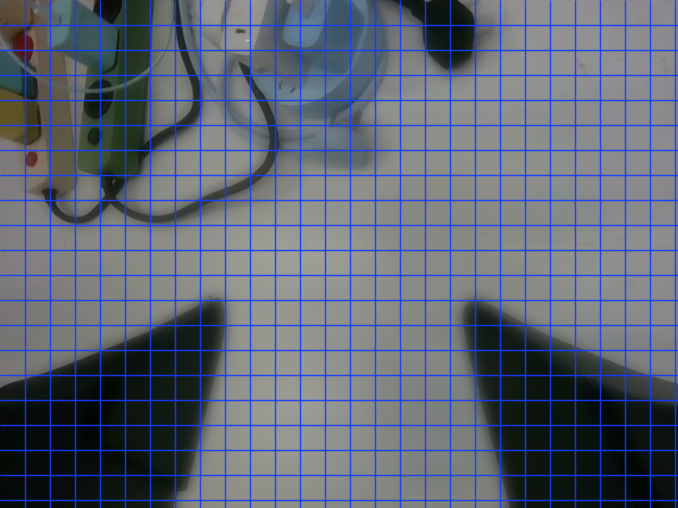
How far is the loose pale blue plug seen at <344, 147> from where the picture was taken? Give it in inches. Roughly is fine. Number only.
11
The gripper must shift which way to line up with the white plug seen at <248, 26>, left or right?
left
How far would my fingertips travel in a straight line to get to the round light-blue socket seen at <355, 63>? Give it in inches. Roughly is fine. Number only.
8
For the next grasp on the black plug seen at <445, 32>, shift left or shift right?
right
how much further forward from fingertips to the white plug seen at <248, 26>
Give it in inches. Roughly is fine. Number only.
7
